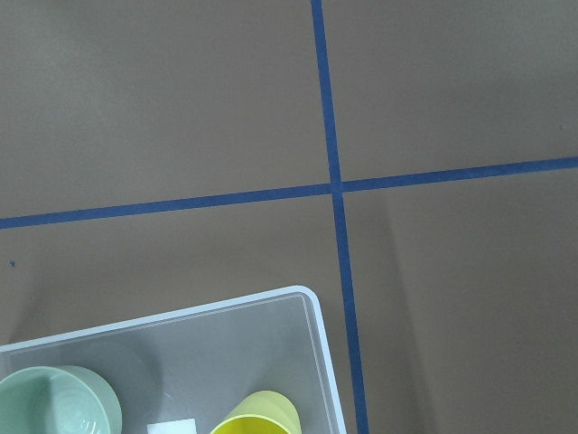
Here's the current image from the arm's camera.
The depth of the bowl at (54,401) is 39 cm.
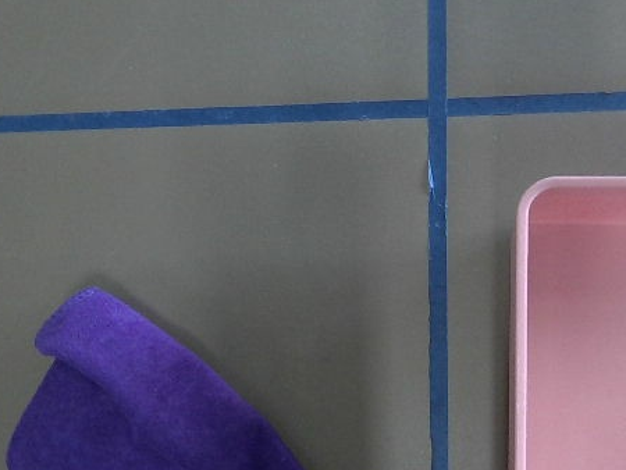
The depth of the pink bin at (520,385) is 24 cm.
